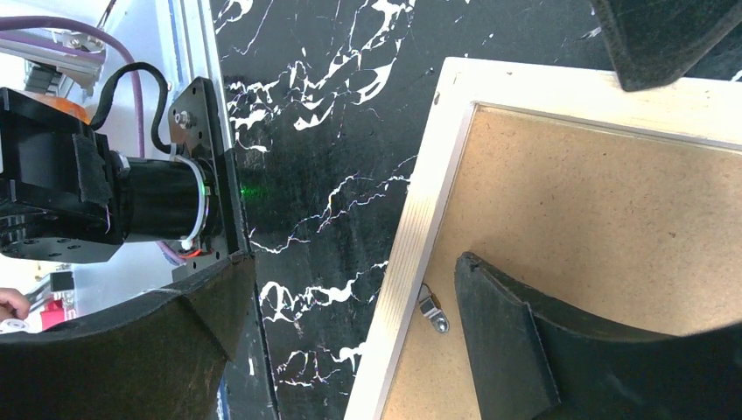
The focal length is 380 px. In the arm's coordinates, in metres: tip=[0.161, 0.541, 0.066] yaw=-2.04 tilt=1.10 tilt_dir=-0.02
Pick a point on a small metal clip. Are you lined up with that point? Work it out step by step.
Small metal clip: pixel (431, 311)
Spot straight below the gripper: (393, 255)
Offset right in the picture ≈ 0.014 m
Offset up in the picture ≈ -0.024 m
Picture right, in the arm's axes = (cos(yaw), sin(yaw)) = (cos(-2.04), sin(-2.04)) = (-0.452, -0.892)
Picture up, in the arm's axes = (-sin(yaw), cos(yaw)) = (0.892, -0.452)
Move = offset right × picture right + offset up × picture up = 0.014 × (-0.452, -0.892) + (-0.024) × (0.892, -0.452) = (-0.028, -0.002) m
New position = tip + move = (0.161, 0.541) + (-0.028, -0.002) = (0.133, 0.539) m
Distance to move = √((-0.028)² + (-0.002)²) = 0.028 m
Lined up (within 0.02 m)? 0.028 ≥ 0.02, so no
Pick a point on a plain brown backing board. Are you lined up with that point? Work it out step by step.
Plain brown backing board: pixel (596, 209)
Spot straight below the gripper: (393, 255)
Offset right in the picture ≈ 0.080 m
Offset up in the picture ≈ 0.017 m
Picture right, in the arm's axes = (cos(yaw), sin(yaw)) = (cos(-2.04), sin(-2.04)) = (-0.452, -0.892)
Picture up, in the arm's axes = (-sin(yaw), cos(yaw)) = (0.892, -0.452)
Move = offset right × picture right + offset up × picture up = 0.080 × (-0.452, -0.892) + 0.017 × (0.892, -0.452) = (-0.021, -0.079) m
New position = tip + move = (0.161, 0.541) + (-0.021, -0.079) = (0.140, 0.462) m
Distance to move = √((-0.021)² + (-0.079)²) = 0.082 m
Lined up (within 0.02 m)? 0.082 ≥ 0.02, so no
